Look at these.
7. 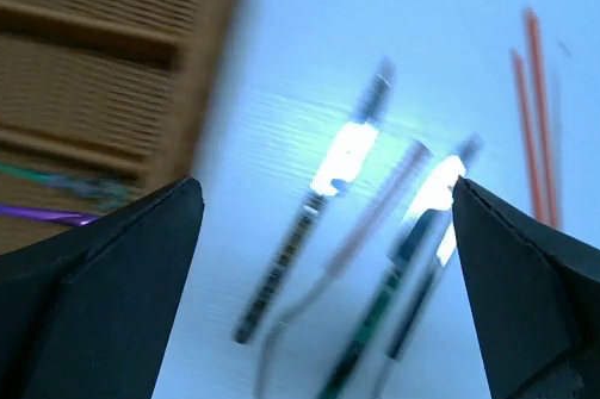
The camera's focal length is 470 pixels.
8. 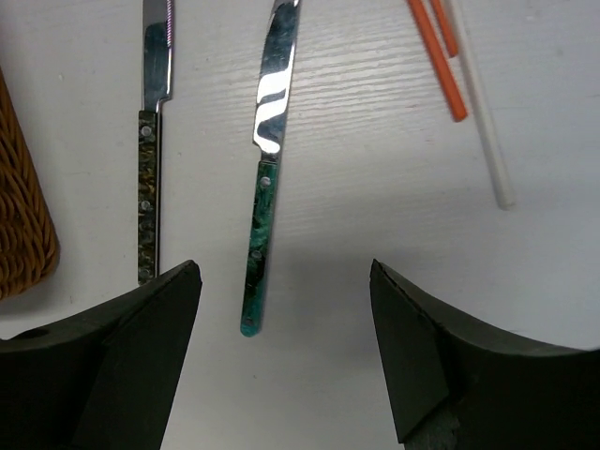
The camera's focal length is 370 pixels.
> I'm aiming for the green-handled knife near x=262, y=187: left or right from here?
left
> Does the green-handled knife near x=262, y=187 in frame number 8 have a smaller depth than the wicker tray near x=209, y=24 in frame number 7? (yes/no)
yes
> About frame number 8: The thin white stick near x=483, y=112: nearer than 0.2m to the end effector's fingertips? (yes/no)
yes
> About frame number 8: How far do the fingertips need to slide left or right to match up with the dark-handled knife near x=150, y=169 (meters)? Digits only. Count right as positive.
-0.087
